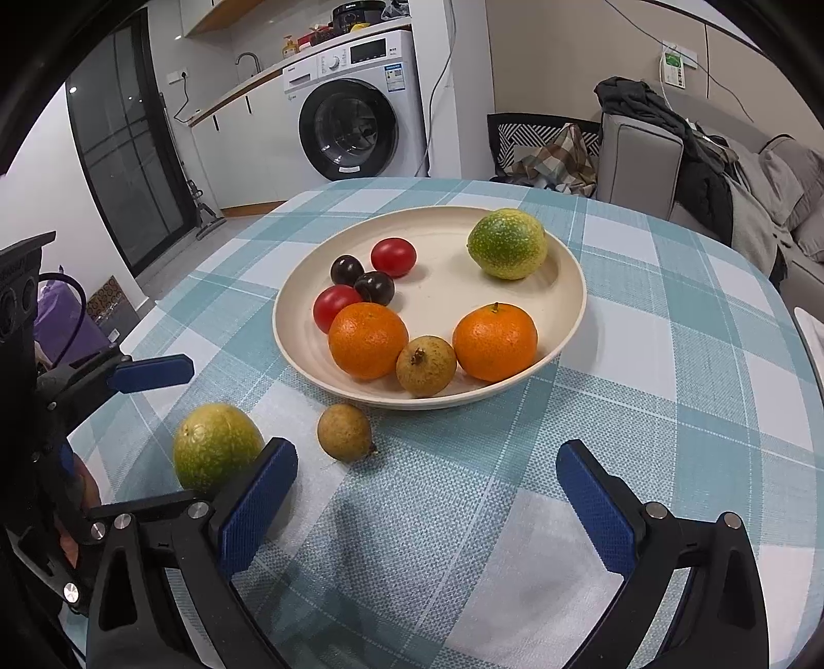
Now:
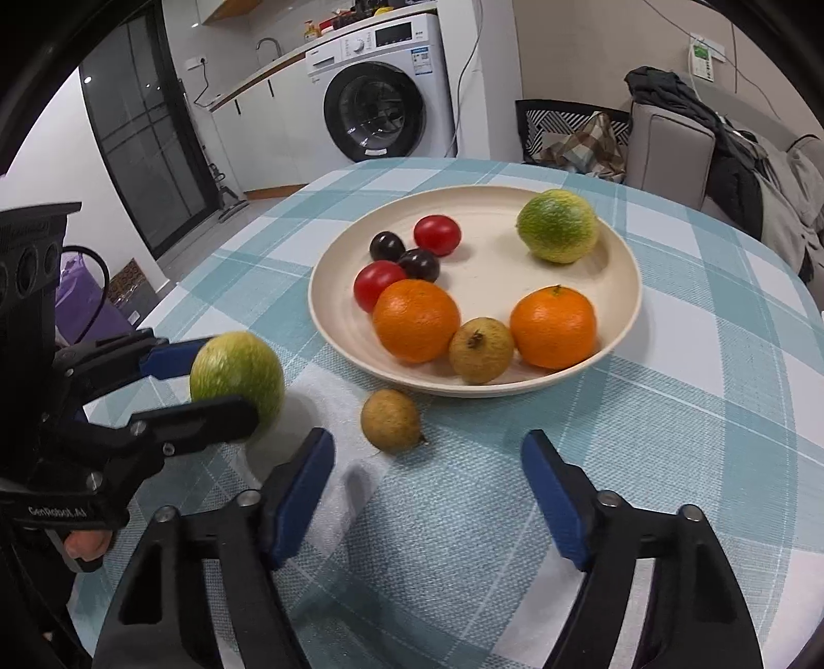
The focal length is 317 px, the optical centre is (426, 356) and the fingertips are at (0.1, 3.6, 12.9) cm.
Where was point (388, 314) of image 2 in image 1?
[339, 336]
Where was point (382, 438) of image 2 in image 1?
[335, 448]
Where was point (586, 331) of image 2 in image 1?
[523, 344]
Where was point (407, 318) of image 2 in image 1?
[356, 339]
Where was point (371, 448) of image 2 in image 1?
[328, 458]
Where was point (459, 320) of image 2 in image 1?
[406, 339]
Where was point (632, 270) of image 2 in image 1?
[578, 283]
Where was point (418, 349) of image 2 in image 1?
[367, 367]
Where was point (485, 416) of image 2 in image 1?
[432, 426]
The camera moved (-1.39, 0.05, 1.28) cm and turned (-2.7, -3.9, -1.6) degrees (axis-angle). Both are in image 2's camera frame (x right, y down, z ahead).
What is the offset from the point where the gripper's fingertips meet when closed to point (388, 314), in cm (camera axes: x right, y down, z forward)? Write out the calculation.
In image 1: (339, 336)
Lens distortion: small
With the camera's turn undone = (339, 336) rotated by (2.7, 3.9, 1.6) degrees = (362, 319)
Parallax in x = 362 - 388 = -26 px
Pixels from centre = 362 - 426 = -64 px
Depth = (focal length × move right - pixels from centre × move ahead) / parallax = (317 × (-1.39) - (-64) × 1.28) / (-26) = (-440.63 - (-81.92)) / (-26) = -358.71 / (-26) = 13.8 cm
Right of the camera = (x - centre x) × depth / focal length = (388 - 426) × 13.8 / 317 = -1.7 cm
Down from the camera = (y - centre y) × depth / focal length = (314 - 356) × 13.8 / 317 = -1.8 cm
From the fingertips = (right, down, depth) - fingertips = (-1.7, -1.8, 13.8) - (0.1, 3.6, 12.9) = (-1.8, -5.4, 0.9) cm
If I closed now, would that point be between the fingertips? no
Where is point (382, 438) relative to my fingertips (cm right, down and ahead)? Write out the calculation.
In image 1: (335, 448)
Lens distortion: too large to triangulate
Depth by eye ≈ 11.6 cm
Right of the camera = (x - centre x) × depth / focal length = (382 - 426) × 11.6 / 317 = -1.6 cm
Down from the camera = (y - centre y) × depth / focal length = (438 - 356) × 11.6 / 317 = 3.0 cm
From the fingertips = (right, down, depth) - fingertips = (-1.6, 3.0, 11.6) - (0.1, 3.6, 12.9) = (-1.7, -0.6, -1.3) cm
If I closed now, would that point be between the fingertips? yes
